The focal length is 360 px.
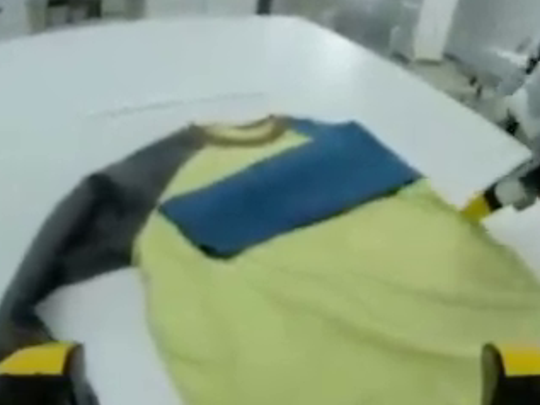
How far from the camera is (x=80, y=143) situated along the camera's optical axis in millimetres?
402

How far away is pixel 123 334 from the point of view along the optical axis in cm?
23.0

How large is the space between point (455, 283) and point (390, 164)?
18.5 centimetres

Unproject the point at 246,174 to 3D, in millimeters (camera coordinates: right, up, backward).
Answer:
(-25, 30, -381)

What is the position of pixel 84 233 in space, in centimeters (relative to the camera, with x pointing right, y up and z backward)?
(-15.9, -2.7, -28.1)

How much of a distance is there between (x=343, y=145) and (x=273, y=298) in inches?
10.13

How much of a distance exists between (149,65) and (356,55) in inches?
20.82

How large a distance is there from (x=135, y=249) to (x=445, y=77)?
13.925 feet

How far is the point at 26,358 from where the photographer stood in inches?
3.47

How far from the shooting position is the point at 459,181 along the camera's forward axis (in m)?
0.449

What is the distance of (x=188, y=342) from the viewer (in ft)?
0.760

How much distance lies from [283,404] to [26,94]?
0.600m

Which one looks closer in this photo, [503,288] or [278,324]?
[278,324]

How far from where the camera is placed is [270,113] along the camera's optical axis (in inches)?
20.47

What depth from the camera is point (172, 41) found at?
759 millimetres

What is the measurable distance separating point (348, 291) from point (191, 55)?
59.8cm

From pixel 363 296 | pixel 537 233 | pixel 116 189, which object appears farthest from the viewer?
pixel 537 233

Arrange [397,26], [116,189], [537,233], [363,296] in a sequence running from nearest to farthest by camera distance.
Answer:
[363,296]
[116,189]
[537,233]
[397,26]

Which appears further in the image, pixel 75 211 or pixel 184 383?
pixel 75 211

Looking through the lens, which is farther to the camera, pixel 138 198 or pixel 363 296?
pixel 138 198

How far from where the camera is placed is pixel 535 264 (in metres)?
0.333

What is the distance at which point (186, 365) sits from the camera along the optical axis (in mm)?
219

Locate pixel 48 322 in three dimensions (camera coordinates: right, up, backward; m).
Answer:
(-0.165, -0.089, -0.222)
